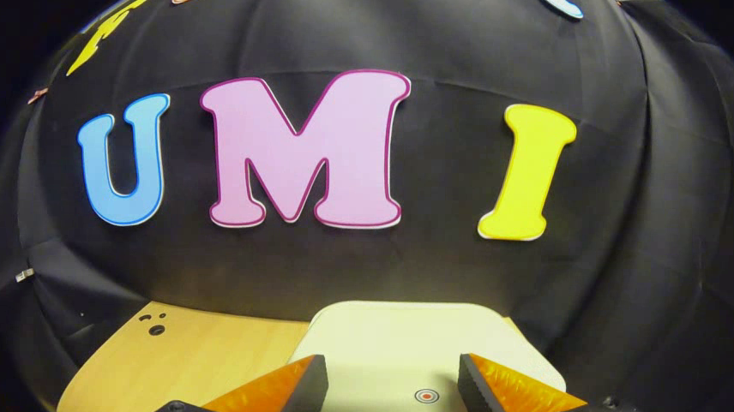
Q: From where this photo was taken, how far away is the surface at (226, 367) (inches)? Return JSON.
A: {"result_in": 17.5}
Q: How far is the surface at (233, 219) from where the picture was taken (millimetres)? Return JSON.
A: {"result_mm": 475}
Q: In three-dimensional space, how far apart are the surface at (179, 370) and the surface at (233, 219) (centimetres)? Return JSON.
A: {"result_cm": 42.5}
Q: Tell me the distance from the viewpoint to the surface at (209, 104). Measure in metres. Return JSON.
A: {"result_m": 0.394}
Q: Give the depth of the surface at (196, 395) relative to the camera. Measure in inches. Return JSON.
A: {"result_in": 13.3}
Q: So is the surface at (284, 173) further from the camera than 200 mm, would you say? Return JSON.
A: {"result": true}
